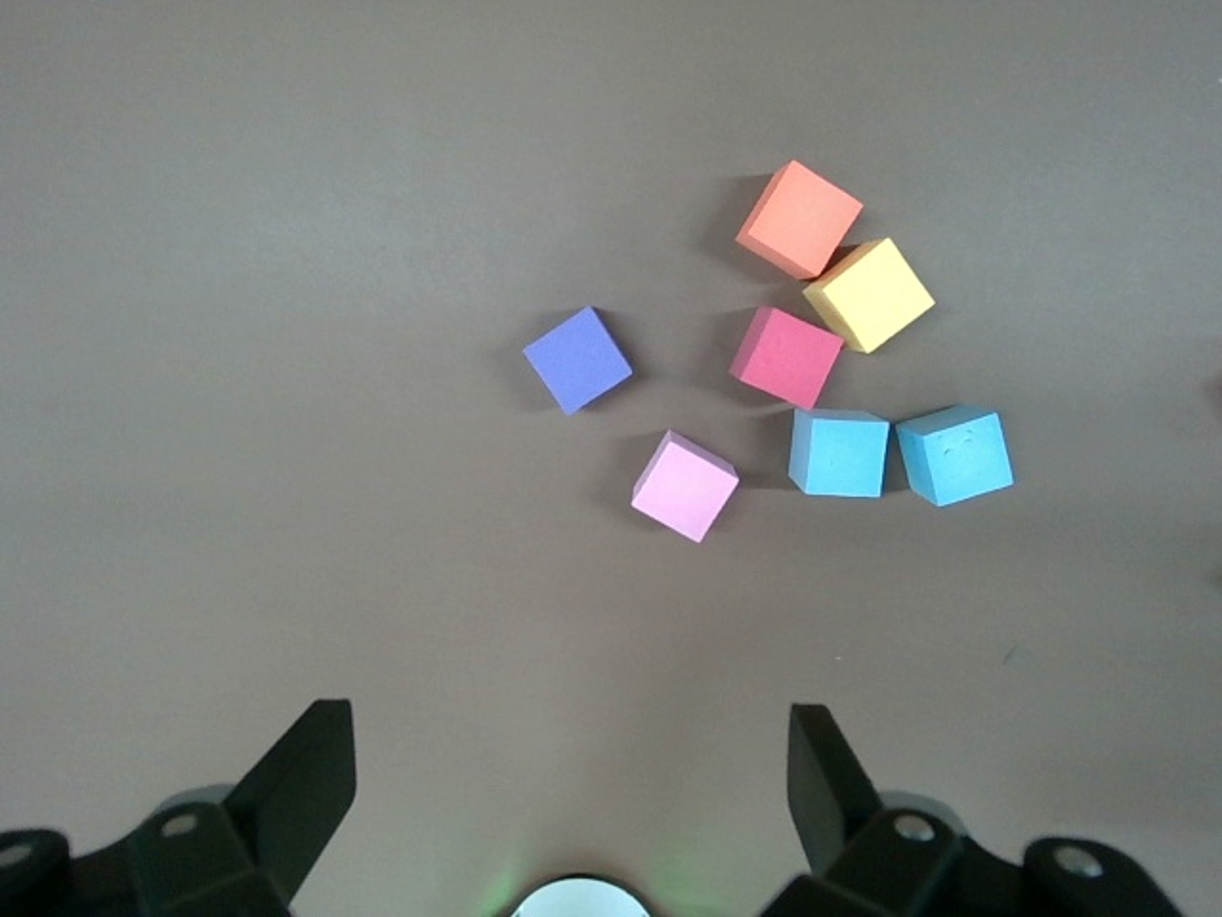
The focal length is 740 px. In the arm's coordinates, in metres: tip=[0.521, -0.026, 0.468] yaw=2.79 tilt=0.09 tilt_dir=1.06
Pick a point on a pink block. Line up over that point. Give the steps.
Pink block: pixel (684, 486)
Going straight down, the gripper lands at: (612, 442)
Offset right in the image: about 0.057 m
Offset up in the image: about -0.027 m
Image right, in the arm's axes = (cos(yaw), sin(yaw)) = (cos(2.79), sin(2.79)) = (-0.939, 0.344)
Image up, in the arm's axes = (-sin(yaw), cos(yaw)) = (-0.344, -0.939)
Move = offset right * image right + offset up * image up = 0.057 * (-0.939, 0.344) + (-0.027) * (-0.344, -0.939) = (-0.044, 0.045) m
Goal = tip + move = (0.521, -0.026) + (-0.044, 0.045) = (0.477, 0.019) m
Length of the move = sqrt((-0.044)^2 + 0.045^2) = 0.063 m
Lined up to begin with (within 0.02 m)? 0.063 >= 0.02, so no
